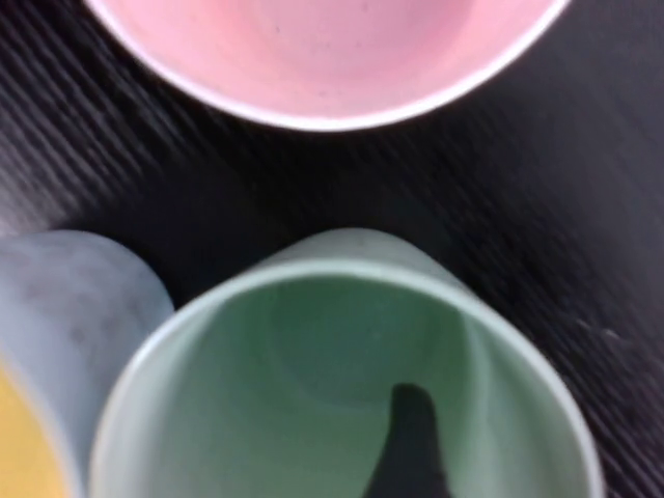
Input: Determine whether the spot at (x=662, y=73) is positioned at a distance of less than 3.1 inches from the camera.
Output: No.
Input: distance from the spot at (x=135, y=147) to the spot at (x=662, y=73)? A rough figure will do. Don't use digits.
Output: Six inches.
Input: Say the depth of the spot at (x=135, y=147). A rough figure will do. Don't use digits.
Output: Eight inches.
